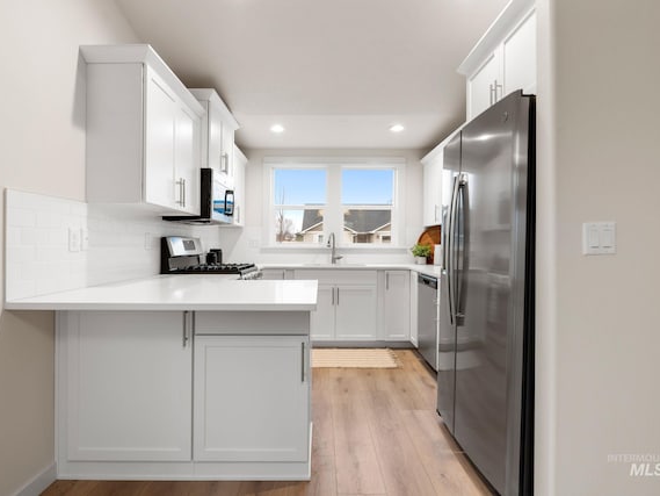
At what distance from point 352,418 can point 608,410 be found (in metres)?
1.45

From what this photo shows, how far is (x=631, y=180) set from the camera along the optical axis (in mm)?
1490

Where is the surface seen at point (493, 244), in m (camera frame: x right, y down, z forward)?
(0.72, -0.01, 1.78)

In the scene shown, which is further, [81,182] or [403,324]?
[403,324]

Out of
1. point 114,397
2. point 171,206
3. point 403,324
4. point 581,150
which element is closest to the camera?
point 581,150

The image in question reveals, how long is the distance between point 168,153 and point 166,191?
0.75 ft

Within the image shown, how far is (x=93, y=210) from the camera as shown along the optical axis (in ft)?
6.96

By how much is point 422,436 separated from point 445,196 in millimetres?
1419

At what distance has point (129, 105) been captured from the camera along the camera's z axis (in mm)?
2052

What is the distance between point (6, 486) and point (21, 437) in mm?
171

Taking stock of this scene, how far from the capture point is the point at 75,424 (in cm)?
177

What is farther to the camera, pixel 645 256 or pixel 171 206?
pixel 171 206

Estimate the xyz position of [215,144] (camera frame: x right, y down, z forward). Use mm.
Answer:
(-948, -848, 3254)

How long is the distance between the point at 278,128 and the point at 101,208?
7.58ft

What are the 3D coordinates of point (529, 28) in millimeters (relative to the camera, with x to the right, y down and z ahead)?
(883, -972, 1791)

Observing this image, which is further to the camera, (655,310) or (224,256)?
(224,256)

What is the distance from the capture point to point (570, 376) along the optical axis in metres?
1.50

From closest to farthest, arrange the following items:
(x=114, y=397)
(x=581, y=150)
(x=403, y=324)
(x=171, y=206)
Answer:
(x=581, y=150) < (x=114, y=397) < (x=171, y=206) < (x=403, y=324)

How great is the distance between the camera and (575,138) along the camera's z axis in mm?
1488

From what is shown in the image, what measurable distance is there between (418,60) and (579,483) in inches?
100

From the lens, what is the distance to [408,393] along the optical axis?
9.87 ft

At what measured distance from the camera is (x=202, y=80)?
309 cm

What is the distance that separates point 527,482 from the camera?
1.61 meters
